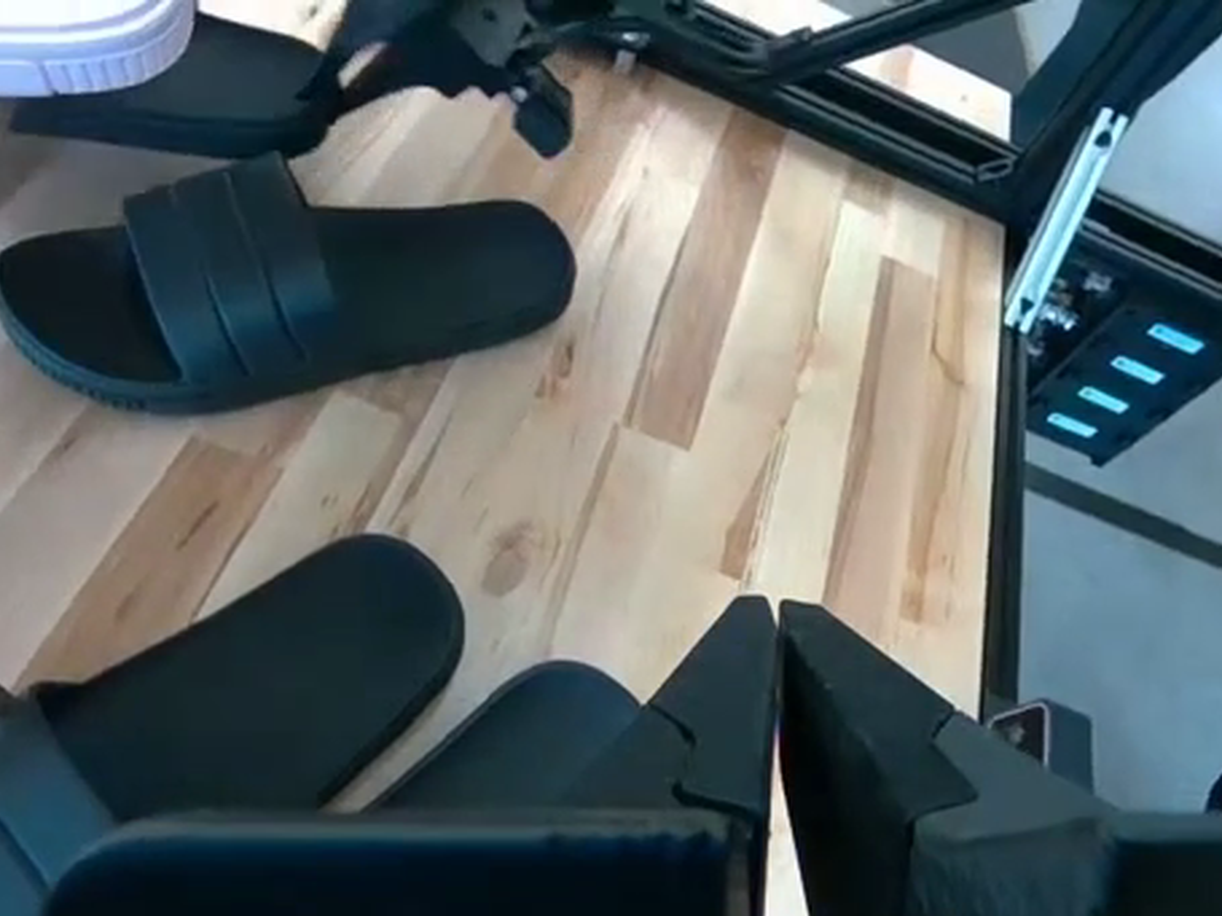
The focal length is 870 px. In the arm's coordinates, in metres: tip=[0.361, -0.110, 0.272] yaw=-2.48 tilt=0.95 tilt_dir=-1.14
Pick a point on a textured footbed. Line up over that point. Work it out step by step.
Textured footbed: at (240, 721)
Going straight down, the gripper lands at: (512, 913)
Offset right in the picture ≈ -0.108 m
Offset up in the picture ≈ 0.054 m
Picture right, in the arm's axes = (cos(yaw), sin(yaw)) = (cos(-2.48), sin(-2.48)) = (-0.789, -0.614)
Picture up, in the arm's axes = (-sin(yaw), cos(yaw)) = (0.614, -0.789)
Move = offset right · picture right + offset up · picture up = -0.108 · (-0.789, -0.614) + 0.054 · (0.614, -0.789) = (0.118, 0.024) m
Target = tip + move = (0.361, -0.110) + (0.118, 0.024) = (0.479, -0.086) m
Length of the move = √(0.118² + 0.024²) = 0.120 m
Lined up before moving (within 0.02 m)? 0.120 ≥ 0.02, so no
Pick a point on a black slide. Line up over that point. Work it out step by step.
Black slide: at (253, 296)
Going straight down, the gripper lands at: (512, 913)
Offset right in the picture ≈ -0.147 m
Offset up in the picture ≈ 0.233 m
Picture right, in the arm's axes = (cos(yaw), sin(yaw)) = (cos(-2.48), sin(-2.48)) = (-0.789, -0.614)
Picture up, in the arm's axes = (-sin(yaw), cos(yaw)) = (0.614, -0.789)
Move = offset right · picture right + offset up · picture up = -0.147 · (-0.789, -0.614) + 0.233 · (0.614, -0.789) = (0.259, -0.094) m
Target = tip + move = (0.361, -0.110) + (0.259, -0.094) = (0.620, -0.204) m
Length of the move = √(0.259² + (-0.094)²) = 0.276 m
Lined up before moving (within 0.02 m)? 0.276 ≥ 0.02, so no
